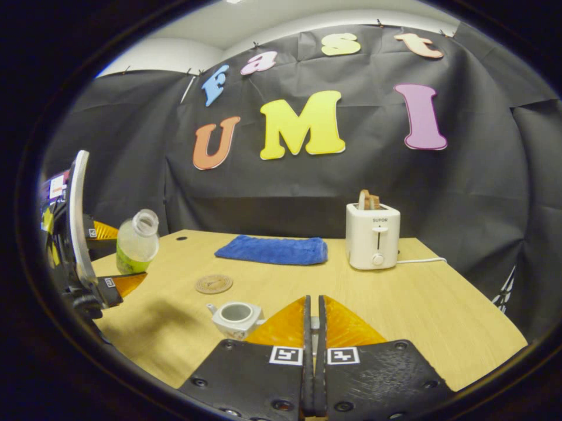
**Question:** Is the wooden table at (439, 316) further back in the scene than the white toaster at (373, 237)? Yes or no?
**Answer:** no

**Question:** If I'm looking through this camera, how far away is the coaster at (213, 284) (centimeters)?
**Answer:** 39.1 centimeters or so.

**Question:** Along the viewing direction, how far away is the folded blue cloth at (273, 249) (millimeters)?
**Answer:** It's 573 millimeters away.

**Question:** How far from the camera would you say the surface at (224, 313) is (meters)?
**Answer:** I'd estimate 0.216 meters.

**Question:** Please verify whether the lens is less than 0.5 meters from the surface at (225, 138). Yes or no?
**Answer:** no

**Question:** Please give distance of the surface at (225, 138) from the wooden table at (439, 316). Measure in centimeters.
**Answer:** Looks like 106.3 centimeters.

